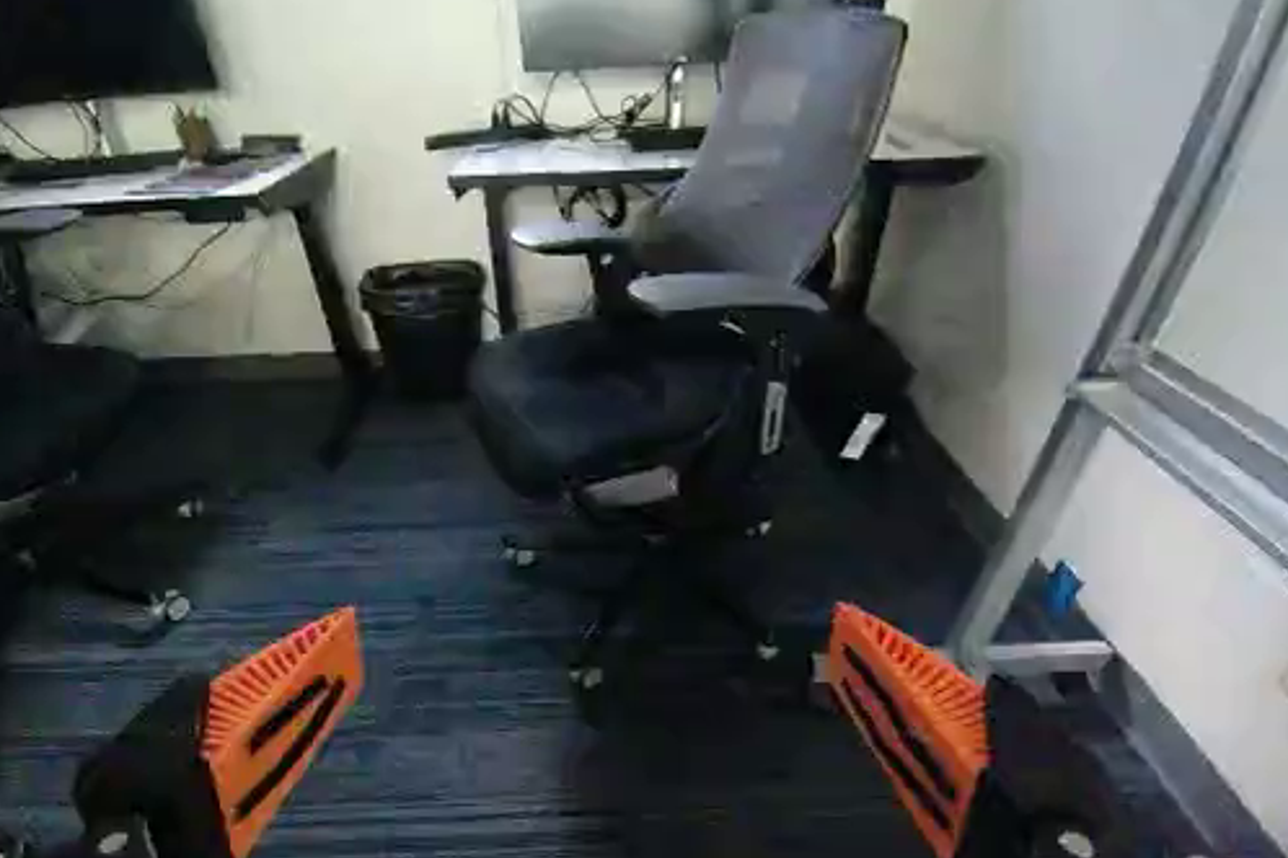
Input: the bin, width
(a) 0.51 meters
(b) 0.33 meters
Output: b
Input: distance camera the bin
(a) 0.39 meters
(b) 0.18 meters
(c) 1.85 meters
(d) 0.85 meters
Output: c
